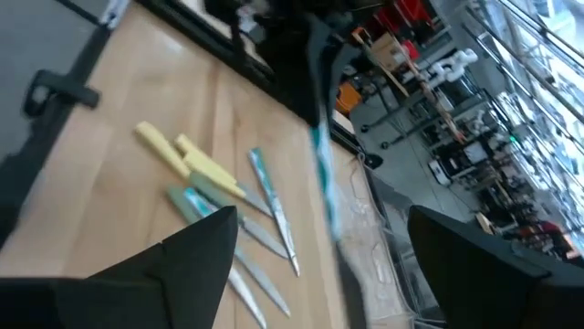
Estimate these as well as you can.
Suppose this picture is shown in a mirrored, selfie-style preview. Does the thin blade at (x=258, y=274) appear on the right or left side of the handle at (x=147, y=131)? left
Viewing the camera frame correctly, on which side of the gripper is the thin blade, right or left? left
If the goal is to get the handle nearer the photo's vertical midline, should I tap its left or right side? left
